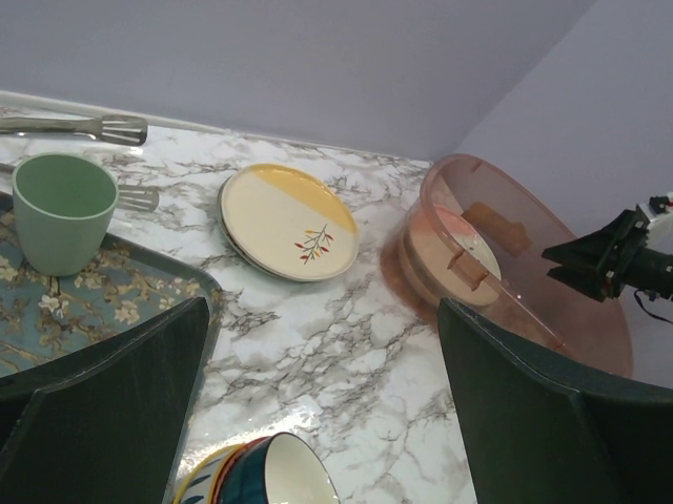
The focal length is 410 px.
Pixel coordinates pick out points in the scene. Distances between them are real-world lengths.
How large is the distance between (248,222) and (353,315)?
196 millimetres

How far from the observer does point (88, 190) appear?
390 mm

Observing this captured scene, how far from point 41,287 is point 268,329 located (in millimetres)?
237

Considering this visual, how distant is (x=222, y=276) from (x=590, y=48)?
78.6cm

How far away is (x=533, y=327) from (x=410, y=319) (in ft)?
0.589

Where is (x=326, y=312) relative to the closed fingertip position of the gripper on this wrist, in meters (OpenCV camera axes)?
(-0.011, 0.057, 0.416)

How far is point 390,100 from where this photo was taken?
0.779m

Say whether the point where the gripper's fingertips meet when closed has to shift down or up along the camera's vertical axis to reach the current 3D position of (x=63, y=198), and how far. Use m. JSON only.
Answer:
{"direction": "up", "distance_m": 0.074}

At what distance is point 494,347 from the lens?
0.097 m

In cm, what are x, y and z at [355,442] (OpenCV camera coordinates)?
(1.9, 21.7, 47.8)

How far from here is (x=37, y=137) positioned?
0.487 meters

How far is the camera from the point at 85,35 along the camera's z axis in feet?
1.594

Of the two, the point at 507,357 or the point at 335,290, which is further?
the point at 335,290

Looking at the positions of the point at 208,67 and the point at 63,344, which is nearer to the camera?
the point at 63,344

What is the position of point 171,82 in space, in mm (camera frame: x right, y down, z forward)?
(-238, -248, 581)

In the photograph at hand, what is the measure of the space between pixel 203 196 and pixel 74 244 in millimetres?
220

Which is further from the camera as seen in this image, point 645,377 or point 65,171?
point 645,377

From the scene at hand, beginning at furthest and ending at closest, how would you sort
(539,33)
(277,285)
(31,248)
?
1. (539,33)
2. (277,285)
3. (31,248)

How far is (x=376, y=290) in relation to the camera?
642 mm

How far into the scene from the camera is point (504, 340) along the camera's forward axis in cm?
10.1

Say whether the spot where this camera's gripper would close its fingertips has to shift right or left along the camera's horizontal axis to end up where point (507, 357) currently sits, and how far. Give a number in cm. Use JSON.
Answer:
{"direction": "right", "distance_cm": 4.4}

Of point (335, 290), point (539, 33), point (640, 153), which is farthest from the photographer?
point (539, 33)

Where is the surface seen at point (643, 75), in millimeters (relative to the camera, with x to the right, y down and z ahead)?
(528, -316, 708)

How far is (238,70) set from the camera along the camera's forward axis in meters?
0.603

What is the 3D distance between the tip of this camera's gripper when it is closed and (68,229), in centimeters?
30.1

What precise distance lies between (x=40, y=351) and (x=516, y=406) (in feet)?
1.360

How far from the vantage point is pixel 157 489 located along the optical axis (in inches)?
4.33
